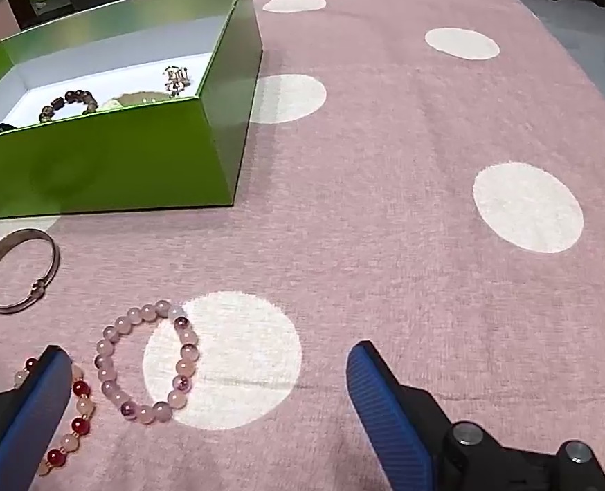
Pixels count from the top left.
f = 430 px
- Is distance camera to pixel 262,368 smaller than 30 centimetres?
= Yes
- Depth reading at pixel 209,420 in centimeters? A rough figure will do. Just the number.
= 17
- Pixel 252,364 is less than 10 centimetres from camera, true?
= No
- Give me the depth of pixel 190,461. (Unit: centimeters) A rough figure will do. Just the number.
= 16
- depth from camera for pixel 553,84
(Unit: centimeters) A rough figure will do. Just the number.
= 30
